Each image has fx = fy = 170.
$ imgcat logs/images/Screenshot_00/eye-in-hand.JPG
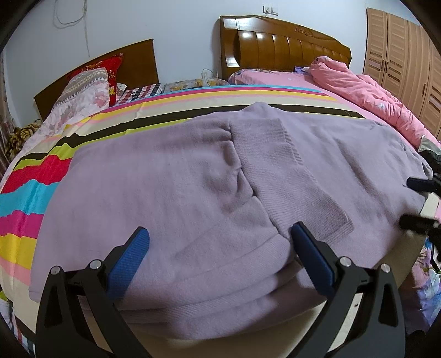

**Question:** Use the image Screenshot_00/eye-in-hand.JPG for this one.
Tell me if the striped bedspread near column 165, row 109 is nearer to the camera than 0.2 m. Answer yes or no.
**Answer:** no

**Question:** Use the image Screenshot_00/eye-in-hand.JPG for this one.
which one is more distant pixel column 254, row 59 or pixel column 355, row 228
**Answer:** pixel column 254, row 59

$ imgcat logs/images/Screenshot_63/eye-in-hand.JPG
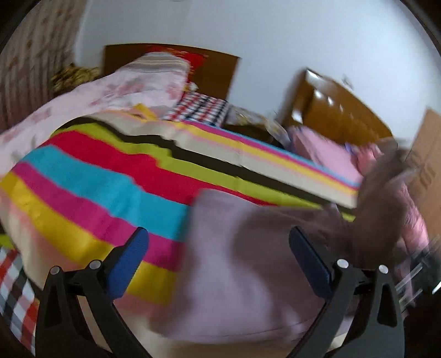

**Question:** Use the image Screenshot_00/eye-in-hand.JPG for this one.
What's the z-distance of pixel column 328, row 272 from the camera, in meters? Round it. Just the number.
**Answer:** 0.06

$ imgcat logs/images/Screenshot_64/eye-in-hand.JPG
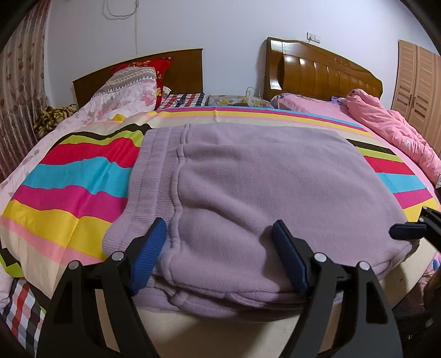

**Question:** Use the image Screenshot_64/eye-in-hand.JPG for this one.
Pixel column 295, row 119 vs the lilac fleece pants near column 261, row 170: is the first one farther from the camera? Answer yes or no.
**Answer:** yes

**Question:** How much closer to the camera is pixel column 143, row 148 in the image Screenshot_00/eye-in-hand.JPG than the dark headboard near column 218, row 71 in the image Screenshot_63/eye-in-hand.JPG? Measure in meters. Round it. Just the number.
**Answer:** 1.17

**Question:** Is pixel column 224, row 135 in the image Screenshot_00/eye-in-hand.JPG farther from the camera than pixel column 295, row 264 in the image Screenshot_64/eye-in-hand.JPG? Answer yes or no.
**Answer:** yes

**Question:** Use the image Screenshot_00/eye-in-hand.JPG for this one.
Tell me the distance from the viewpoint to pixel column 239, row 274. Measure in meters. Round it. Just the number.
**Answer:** 0.08

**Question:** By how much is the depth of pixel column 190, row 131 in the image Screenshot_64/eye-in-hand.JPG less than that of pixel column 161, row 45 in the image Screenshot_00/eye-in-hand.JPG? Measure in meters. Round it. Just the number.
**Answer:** 0.90

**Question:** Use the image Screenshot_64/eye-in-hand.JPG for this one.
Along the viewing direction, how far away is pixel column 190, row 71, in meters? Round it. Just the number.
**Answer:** 1.34

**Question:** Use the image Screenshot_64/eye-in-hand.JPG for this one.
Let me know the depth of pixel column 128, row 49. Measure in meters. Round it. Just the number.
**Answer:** 1.10

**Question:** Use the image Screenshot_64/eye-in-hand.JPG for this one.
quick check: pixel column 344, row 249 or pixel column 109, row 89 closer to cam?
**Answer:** pixel column 344, row 249

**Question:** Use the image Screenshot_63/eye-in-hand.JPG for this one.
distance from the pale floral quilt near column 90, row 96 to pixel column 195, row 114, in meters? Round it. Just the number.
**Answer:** 0.76

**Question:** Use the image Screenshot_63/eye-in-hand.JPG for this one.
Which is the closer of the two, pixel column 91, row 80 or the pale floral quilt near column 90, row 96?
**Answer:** pale floral quilt near column 90, row 96

